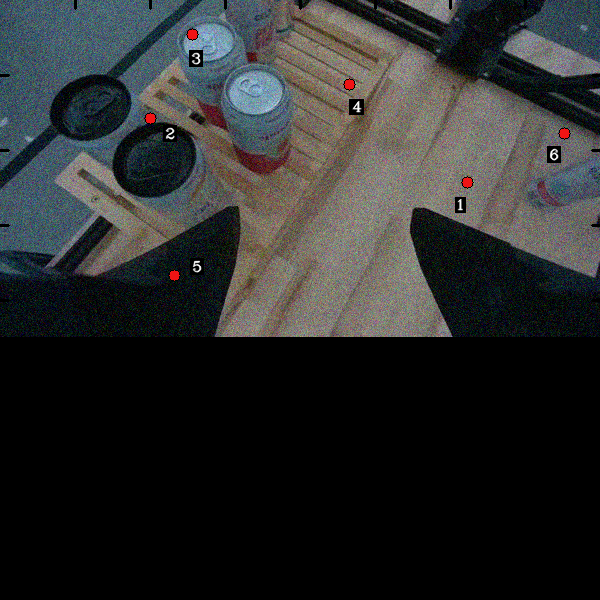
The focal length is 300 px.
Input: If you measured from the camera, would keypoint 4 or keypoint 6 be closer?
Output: Keypoint 4
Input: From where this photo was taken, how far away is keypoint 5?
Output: About 6.2 centimetres
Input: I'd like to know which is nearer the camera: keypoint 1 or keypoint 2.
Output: Keypoint 2
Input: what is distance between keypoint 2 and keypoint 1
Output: About 53.0 centimetres
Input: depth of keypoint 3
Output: About 28.6 centimetres
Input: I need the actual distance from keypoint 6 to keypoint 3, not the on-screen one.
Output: About 70.7 centimetres
